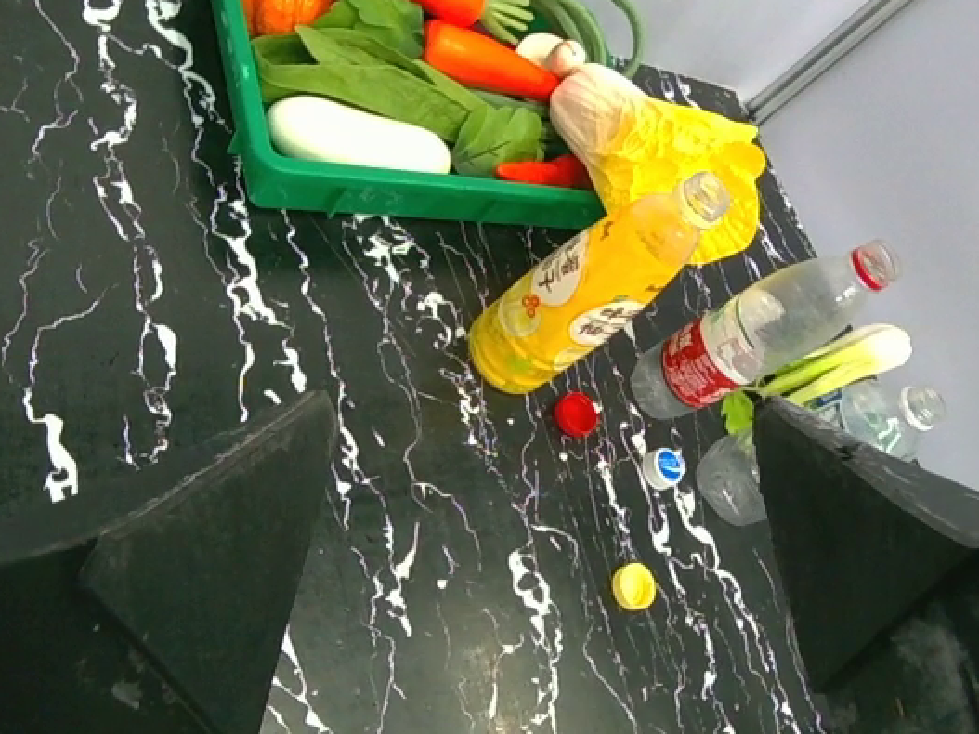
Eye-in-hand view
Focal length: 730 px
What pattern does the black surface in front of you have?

It has a marble-like pattern of irregular white veins.

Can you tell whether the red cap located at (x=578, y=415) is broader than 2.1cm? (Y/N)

Y

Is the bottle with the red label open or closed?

Open, with no cap on

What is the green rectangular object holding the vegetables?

It is a green plastic crate.

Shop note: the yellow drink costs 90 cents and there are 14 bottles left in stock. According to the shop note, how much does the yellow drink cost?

90 cents

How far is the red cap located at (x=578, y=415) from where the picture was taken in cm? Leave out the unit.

54.5

